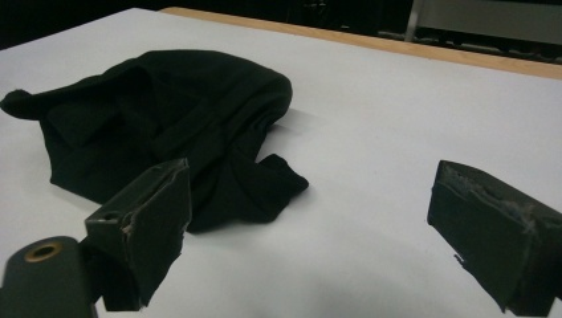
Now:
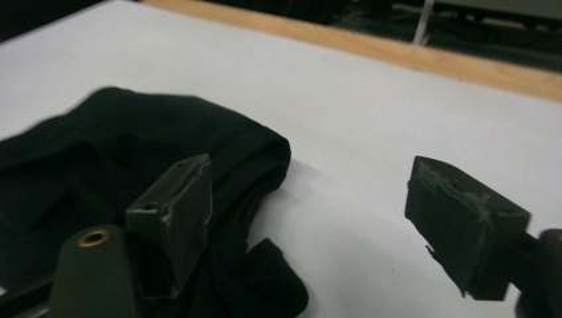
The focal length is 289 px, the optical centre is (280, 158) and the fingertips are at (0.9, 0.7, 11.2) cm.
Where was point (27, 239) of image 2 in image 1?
[80, 152]
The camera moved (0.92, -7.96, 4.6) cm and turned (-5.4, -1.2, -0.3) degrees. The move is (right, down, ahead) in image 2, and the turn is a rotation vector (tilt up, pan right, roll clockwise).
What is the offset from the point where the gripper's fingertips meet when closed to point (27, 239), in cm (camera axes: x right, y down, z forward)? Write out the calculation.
Same point in image 1: (80, 152)
Lens distortion: small
With the camera's turn undone = (80, 152) rotated by (5.4, 1.2, 0.3) degrees = (88, 124)
Disparity in y = 124 - 239 = -115 px
Pixels from centre = 124 - 158 = -34 px
Depth = (focal length * move down - pixels from centre * move ahead) / disparity = (289 * (-7.96) - (-34) * 4.6) / (-115) = (-2300.44 - (-156.4)) / (-115) = -2144.04 / (-115) = 18.6 cm
Right of the camera ≈ -16.5 cm
Down from the camera ≈ 5.2 cm
From the fingertips = (right, down, depth) - fingertips = (-16.5, 5.2, 18.6) - (0.9, 0.7, 11.2) = (-17.4, 4.5, 7.4) cm
Between the fingers? no
